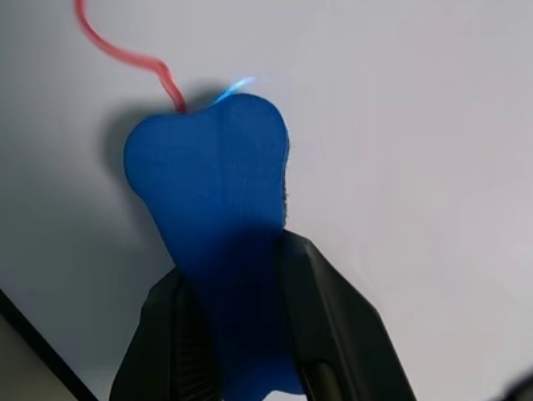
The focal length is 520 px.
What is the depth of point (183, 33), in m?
0.14
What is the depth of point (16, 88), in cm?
14.3
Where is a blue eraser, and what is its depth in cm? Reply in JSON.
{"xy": [206, 169], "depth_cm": 12.2}
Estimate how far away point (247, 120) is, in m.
0.12
